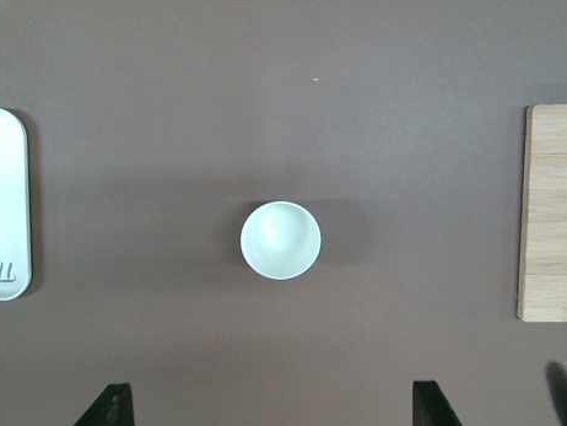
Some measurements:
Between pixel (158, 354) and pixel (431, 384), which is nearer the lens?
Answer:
Pixel (431, 384).
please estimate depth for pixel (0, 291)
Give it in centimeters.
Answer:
About 56.9 cm.
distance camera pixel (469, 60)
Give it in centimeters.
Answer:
About 49.7 cm.
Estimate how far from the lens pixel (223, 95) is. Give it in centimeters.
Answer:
About 52.3 cm.
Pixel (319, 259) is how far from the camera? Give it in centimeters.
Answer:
About 53.8 cm.
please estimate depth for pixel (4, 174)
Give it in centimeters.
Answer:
About 55.1 cm.
